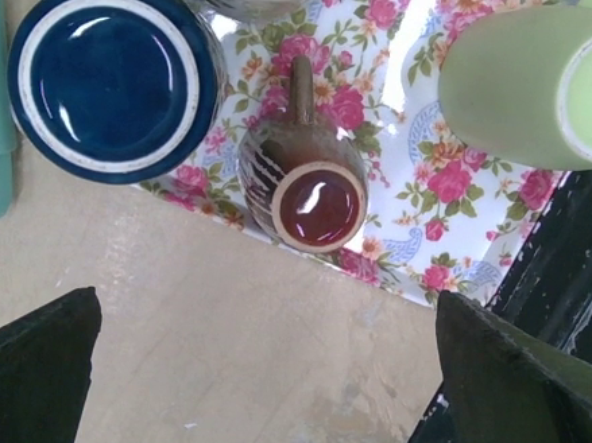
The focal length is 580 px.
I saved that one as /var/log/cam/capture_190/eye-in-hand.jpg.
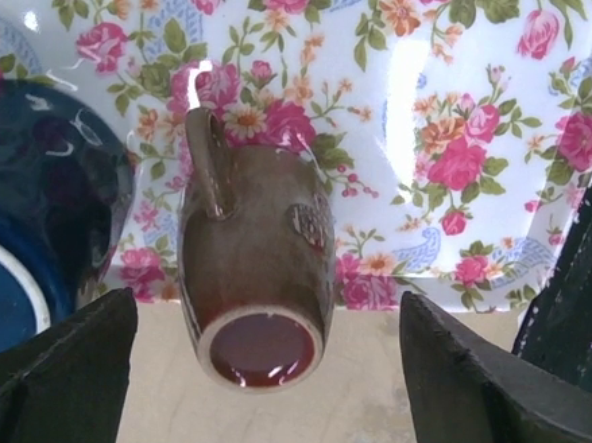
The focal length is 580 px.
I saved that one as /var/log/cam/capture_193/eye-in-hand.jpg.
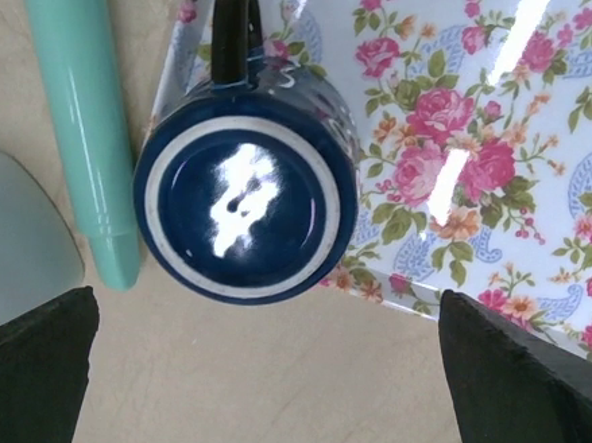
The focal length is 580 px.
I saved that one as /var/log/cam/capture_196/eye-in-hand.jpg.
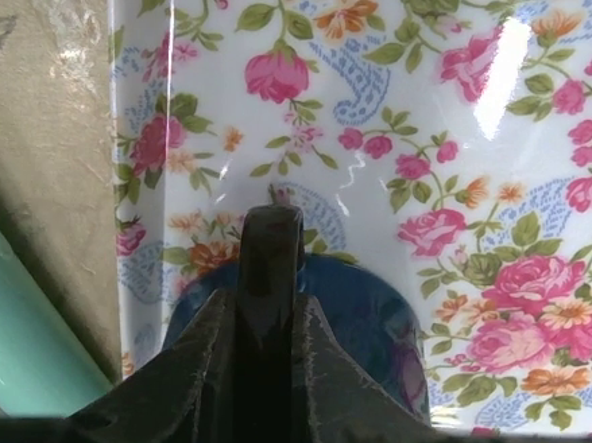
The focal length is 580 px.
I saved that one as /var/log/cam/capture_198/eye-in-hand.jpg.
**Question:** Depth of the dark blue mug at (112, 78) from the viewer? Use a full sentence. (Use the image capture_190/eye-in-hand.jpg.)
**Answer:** The estimated depth of the dark blue mug at (112, 78) from the camera is 22.5 centimeters.

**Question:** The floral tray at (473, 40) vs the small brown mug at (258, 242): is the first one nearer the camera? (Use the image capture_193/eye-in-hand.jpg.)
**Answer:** no

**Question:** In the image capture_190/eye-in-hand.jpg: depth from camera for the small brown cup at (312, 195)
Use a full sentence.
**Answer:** The z-distance from the camera to the small brown cup at (312, 195) is 24.5 centimeters.

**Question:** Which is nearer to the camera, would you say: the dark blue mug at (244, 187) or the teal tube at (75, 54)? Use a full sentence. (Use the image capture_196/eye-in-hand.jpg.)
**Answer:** Comparing the dark blue mug at (244, 187) and the teal tube at (75, 54), the smaller distance from the camera belongs to the dark blue mug.

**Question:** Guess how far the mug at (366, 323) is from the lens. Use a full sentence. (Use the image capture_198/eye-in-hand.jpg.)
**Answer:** Relative to the camera, the mug at (366, 323) sits at a depth of 16.8 centimeters.

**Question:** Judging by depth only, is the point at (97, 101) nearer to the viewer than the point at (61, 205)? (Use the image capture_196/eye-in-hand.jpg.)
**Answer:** yes

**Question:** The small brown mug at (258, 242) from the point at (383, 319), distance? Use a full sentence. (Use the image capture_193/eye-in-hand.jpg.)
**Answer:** Taking depth into account, the small brown mug at (258, 242) and the point at (383, 319) are 13.2 centimeters apart.

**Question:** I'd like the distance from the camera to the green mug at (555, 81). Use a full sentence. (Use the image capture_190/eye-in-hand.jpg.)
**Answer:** From where the picture was taken, the green mug at (555, 81) is about 23.2 centimeters away.

